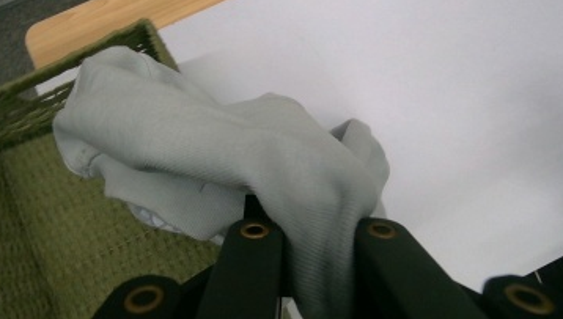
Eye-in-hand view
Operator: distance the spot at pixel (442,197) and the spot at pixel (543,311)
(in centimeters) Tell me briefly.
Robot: Just about 42.6 centimetres.
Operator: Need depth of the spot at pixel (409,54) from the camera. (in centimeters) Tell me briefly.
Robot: The spot at pixel (409,54) sits about 47.1 centimetres away.
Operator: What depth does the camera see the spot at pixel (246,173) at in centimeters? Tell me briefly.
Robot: About 8.6 centimetres from the camera.
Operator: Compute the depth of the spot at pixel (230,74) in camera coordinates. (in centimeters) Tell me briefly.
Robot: About 45.2 centimetres.
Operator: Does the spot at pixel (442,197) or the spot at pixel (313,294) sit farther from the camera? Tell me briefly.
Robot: The spot at pixel (442,197), by depth.
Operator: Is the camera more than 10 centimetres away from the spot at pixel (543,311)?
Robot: no
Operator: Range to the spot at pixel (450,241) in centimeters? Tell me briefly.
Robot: Close to 44.3 centimetres.
